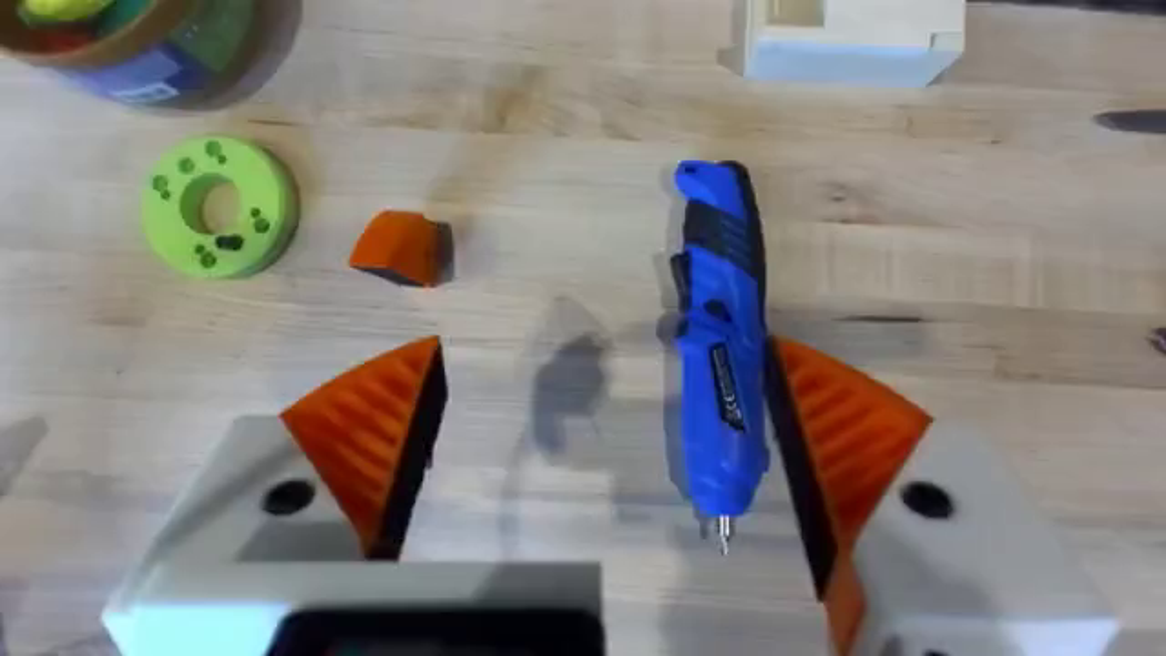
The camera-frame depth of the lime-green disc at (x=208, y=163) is 0.41 m.
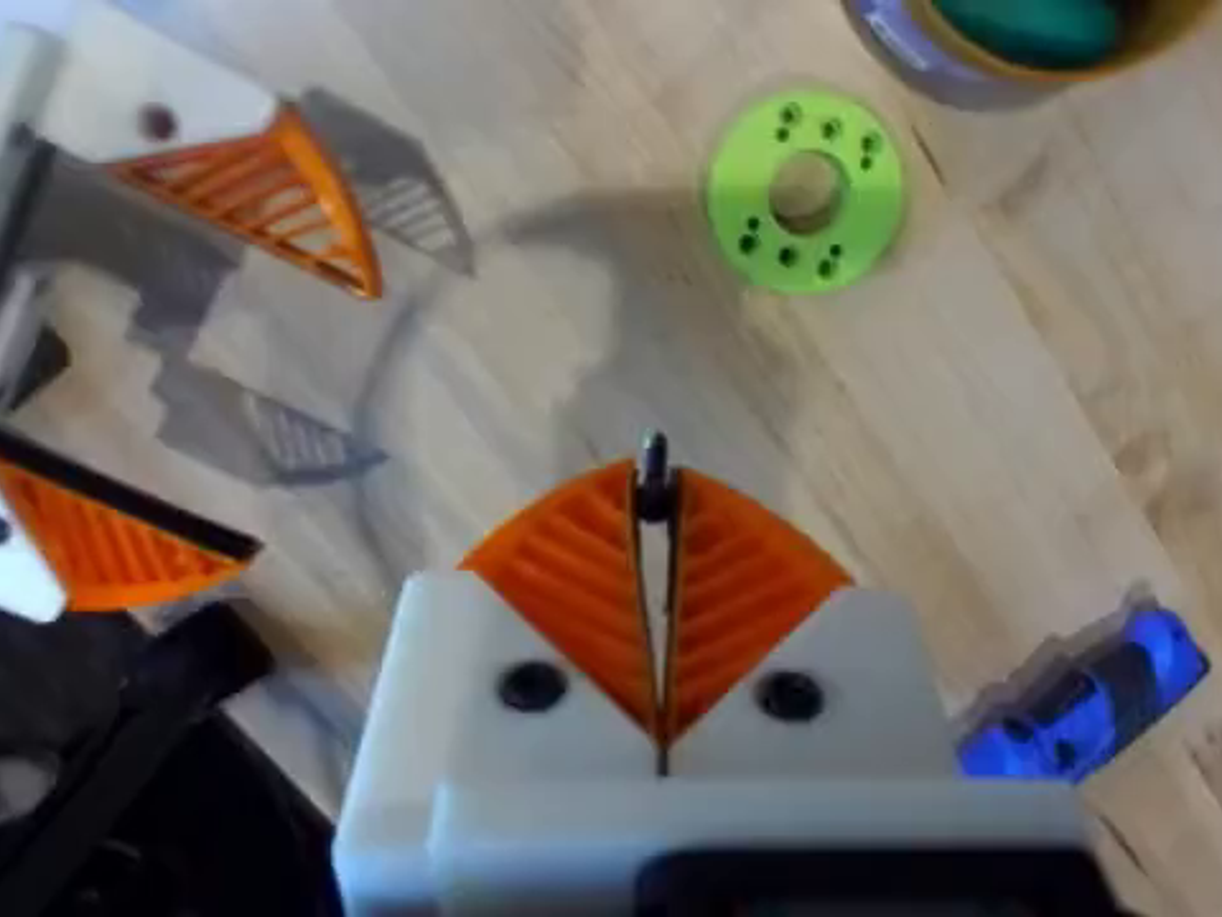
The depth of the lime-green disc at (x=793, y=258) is 0.43 m.
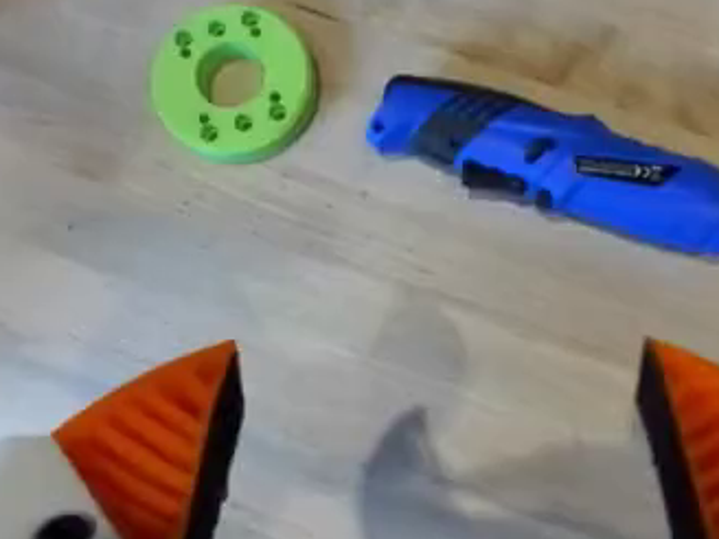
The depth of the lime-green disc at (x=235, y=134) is 0.43 m.
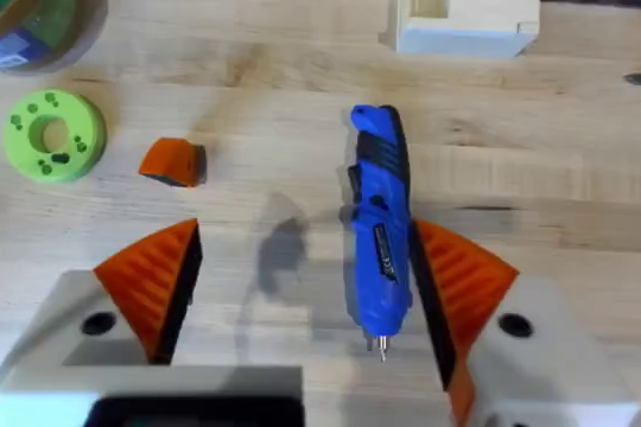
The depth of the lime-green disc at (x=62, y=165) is 0.40 m.
